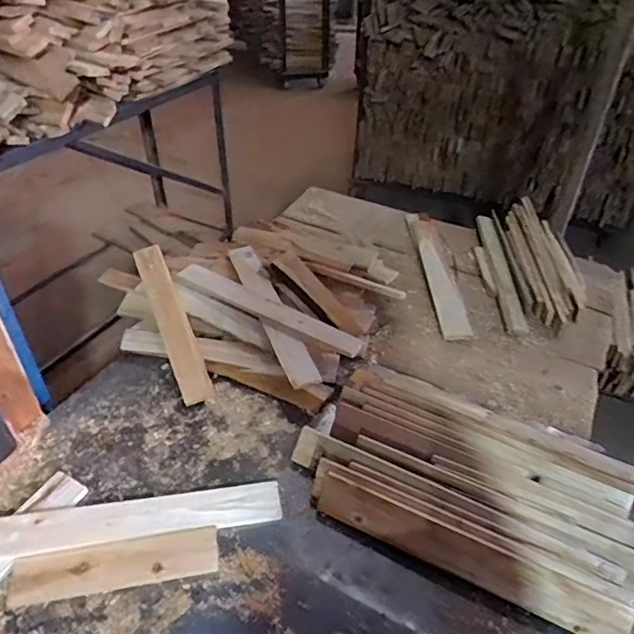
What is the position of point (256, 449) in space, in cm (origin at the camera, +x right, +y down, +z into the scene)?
(-11.6, 25.1, 101.8)

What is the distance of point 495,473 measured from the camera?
909 mm

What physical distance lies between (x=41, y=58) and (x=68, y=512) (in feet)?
3.68

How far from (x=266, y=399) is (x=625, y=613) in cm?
68.9

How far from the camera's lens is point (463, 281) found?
1.39 m

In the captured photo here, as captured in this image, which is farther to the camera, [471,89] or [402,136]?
[402,136]

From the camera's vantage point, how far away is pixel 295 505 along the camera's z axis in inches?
36.26

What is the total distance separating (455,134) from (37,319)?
219.6 centimetres

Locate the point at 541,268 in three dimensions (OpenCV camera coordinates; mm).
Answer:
(551, -120, 1319)

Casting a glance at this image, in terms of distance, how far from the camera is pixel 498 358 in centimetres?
117.9

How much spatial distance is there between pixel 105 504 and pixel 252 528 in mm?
253

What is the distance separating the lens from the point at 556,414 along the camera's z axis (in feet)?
3.49

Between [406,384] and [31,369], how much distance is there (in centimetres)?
74.1

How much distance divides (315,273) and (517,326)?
485mm

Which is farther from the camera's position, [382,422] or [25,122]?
[25,122]

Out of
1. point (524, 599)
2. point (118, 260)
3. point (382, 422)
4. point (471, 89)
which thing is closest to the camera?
point (524, 599)

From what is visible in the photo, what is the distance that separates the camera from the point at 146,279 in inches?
51.51

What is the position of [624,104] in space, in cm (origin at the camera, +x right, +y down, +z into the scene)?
(114.0, -78.6, 198.9)

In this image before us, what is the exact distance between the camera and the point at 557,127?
2.42 m

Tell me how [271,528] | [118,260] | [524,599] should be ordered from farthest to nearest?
[118,260] → [271,528] → [524,599]

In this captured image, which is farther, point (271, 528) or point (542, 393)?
point (542, 393)

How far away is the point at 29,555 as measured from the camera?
0.82m

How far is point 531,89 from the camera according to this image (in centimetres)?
230.7
